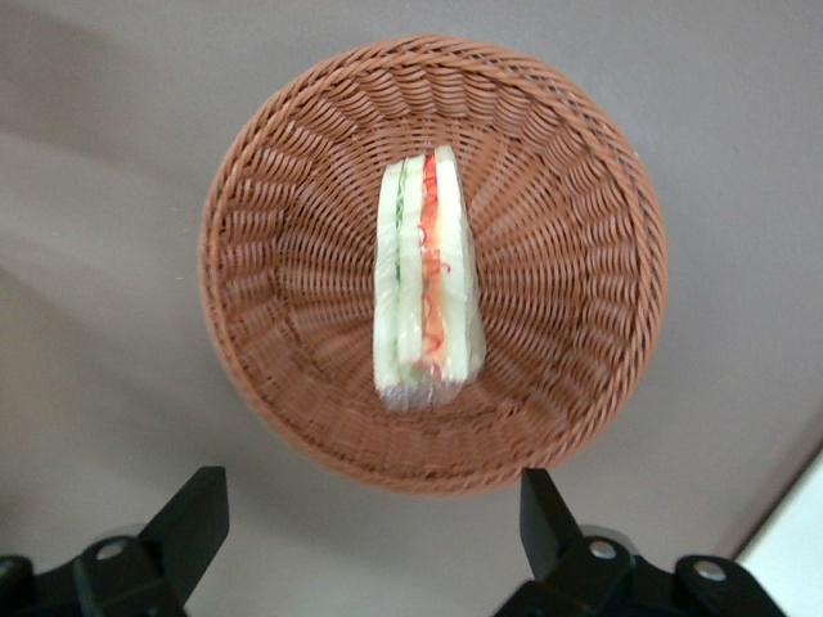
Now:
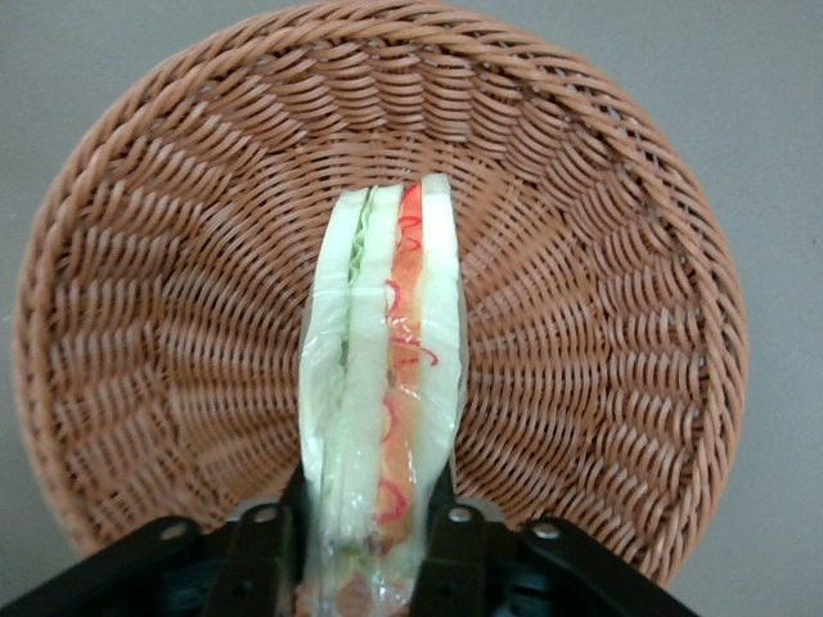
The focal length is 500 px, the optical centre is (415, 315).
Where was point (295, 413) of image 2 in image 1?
[372, 314]
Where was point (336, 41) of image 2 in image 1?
[371, 71]
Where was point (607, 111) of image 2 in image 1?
[554, 89]
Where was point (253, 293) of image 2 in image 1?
[337, 240]
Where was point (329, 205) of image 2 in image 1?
[379, 174]
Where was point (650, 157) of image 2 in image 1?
[585, 117]
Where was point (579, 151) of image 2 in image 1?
[540, 116]
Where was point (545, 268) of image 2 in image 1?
[531, 197]
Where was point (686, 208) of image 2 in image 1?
[614, 148]
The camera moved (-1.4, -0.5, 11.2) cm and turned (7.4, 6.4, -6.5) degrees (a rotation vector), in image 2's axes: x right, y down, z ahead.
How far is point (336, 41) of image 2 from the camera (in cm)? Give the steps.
Match in image 1: (371, 71)
Lens distortion: small
Corrected for the turn = (371, 71) rotated by (-7.4, -6.4, 6.5) degrees = (341, 138)
Shift in y = 138 − 41 = 97 px
Pixels from centre = 138 − 315 = -177 px
Depth = (focal length × move down − pixels from centre × move ahead) ÷ shift = (500 × (-0.5) − (-177) × 11.2) ÷ 97 = (-250 − (-1982.4)) ÷ 97 = 1732.4 ÷ 97 = 17.9 cm
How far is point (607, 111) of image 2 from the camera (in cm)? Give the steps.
Match in image 1: (554, 89)
Lens distortion: small
Corrected for the turn = (554, 89) rotated by (-7.4, -6.4, 6.5) degrees = (510, 180)
Shift in x = 510 − 607 = -97 px
Pixels from centre = 510 − 415 = 95 px
Depth = (focal length × move right − pixels from centre × move ahead) ÷ shift = (500 × (-1.4) − 95 × 11.2) ÷ (-97) = (-700 − 1064) ÷ (-97) = -1764 ÷ (-97) = 18.2 cm
